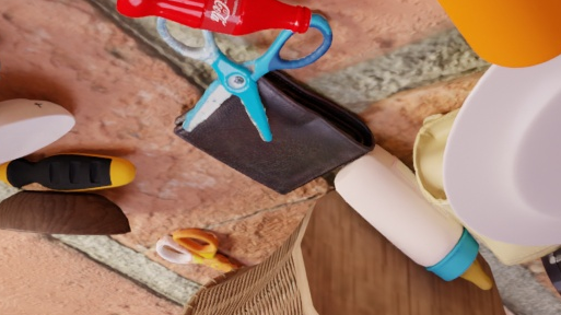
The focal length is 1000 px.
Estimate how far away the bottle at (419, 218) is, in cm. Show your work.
Endpoints: (354, 161), (484, 290)
True size ~ 14.1 cm
Size in pixels = sqrt((484 - 354)**2 + (290 - 161)**2) = 183 px
Distance = focal length * true size / size in pixels = 1000 * 14.1 / 183 = 77.0 cm
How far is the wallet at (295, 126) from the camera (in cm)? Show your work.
Endpoints: (175, 127), (375, 145)
True size ~ 14.9 cm
Size in pixels = sqrt((375 - 175)**2 + (145 - 127)**2) = 201 px
Distance = focal length * true size / size in pixels = 1000 * 14.9 / 201 = 74.1 cm
